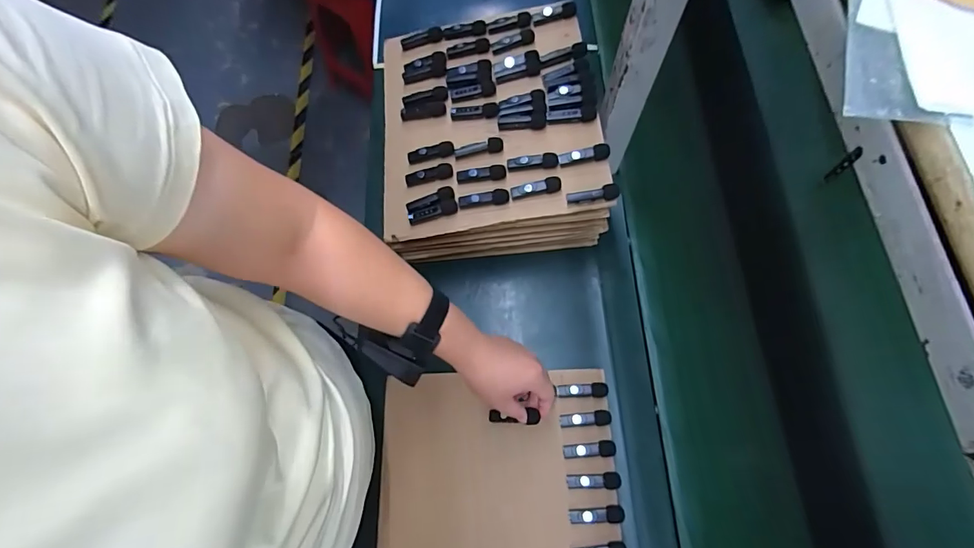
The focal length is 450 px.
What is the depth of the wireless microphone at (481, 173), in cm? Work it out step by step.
Edge pixels: (456, 176), (506, 171)
Real span across the view ≈ 6.7 cm
Span in the image = √((506 − 456)² + (176 − 171)²) = 50 px
Distance = focal length × real span ÷ span in the image = 450 × 6.7 ÷ 50 = 60.3 cm
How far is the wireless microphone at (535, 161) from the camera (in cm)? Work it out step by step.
Edge pixels: (506, 163), (558, 159)
Real span across the view ≈ 6.8 cm
Span in the image = √((558 − 506)² + (163 − 159)²) = 52 px
Distance = focal length × real span ÷ span in the image = 450 × 6.8 ÷ 52 = 58.8 cm
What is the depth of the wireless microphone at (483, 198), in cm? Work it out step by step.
Edge pixels: (458, 202), (509, 195)
Real span across the view ≈ 6.7 cm
Span in the image = √((509 − 458)² + (202 − 195)²) = 51 px
Distance = focal length × real span ÷ span in the image = 450 × 6.7 ÷ 51 = 59.1 cm
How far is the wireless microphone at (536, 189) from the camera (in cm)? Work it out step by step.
Edge pixels: (510, 193), (561, 182)
Real span across the view ≈ 6.7 cm
Span in the image = √((561 − 510)² + (193 − 182)²) = 52 px
Distance = focal length × real span ÷ span in the image = 450 × 6.7 ÷ 52 = 58.0 cm
